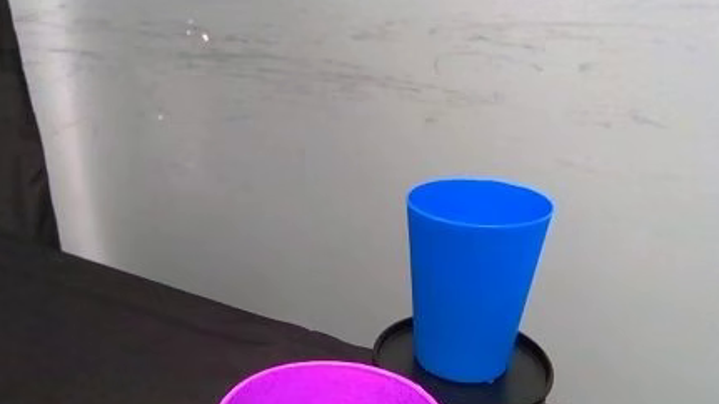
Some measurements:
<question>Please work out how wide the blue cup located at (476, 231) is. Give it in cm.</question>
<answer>It measures about 5.0 cm.</answer>
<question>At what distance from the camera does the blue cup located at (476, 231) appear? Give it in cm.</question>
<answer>Its depth is about 26.5 cm.</answer>
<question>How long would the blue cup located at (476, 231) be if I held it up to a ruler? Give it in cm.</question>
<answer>I'd guess 9.6 cm.</answer>
